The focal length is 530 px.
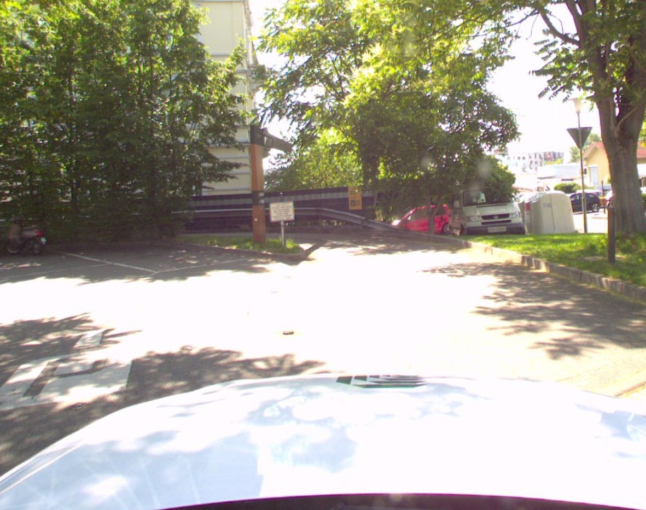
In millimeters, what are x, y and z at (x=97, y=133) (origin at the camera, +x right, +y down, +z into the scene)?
(-7254, -3975, 17693)

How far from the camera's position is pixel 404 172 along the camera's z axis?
15.7 m

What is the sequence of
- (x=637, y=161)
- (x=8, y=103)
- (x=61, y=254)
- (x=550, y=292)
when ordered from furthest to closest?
1. (x=61, y=254)
2. (x=8, y=103)
3. (x=637, y=161)
4. (x=550, y=292)

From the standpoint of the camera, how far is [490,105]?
56.0ft

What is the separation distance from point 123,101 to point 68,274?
5895 mm

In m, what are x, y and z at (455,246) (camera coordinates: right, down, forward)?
(3.30, -0.22, 12.91)

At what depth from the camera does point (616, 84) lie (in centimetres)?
966

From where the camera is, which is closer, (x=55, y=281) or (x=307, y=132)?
(x=55, y=281)

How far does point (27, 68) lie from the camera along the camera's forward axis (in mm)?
15179

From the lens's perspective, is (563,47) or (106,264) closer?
(563,47)

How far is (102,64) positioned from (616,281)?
579 inches

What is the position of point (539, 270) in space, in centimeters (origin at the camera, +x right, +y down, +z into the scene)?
(365, 25, 871)

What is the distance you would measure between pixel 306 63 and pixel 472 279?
13667 millimetres

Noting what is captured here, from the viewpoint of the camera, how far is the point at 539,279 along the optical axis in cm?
795

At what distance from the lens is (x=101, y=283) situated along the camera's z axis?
11043mm

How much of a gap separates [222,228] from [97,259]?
22.8 feet

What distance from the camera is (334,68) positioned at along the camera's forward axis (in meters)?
18.9

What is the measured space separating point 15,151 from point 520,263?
583 inches

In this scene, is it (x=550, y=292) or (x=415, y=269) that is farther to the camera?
(x=415, y=269)

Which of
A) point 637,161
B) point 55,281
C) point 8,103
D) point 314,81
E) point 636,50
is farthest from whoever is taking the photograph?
point 314,81

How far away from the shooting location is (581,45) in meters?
8.85

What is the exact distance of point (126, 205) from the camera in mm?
17378

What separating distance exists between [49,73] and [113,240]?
5583 mm
